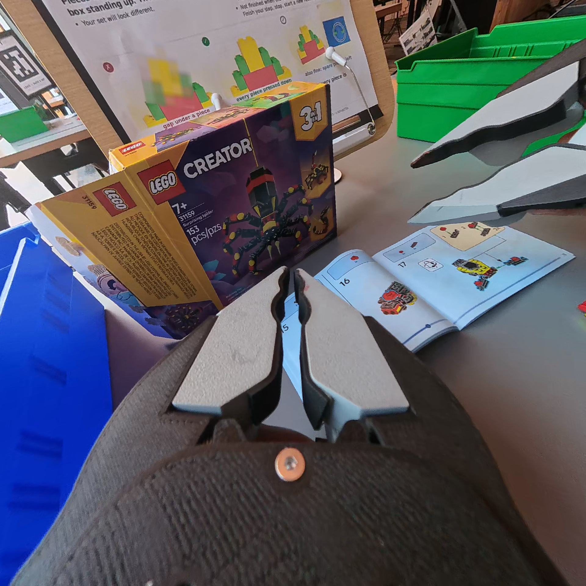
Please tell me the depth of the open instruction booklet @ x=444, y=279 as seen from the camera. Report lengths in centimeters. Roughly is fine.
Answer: Roughly 22 cm
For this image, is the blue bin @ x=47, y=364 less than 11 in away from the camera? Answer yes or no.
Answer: Yes
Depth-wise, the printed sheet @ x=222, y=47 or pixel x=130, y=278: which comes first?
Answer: Pixel x=130, y=278
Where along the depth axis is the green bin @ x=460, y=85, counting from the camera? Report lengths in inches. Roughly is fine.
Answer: Roughly 13 in
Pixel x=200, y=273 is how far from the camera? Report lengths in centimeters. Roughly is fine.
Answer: Roughly 20 cm
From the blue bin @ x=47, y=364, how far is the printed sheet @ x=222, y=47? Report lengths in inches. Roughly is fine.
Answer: Roughly 12 in
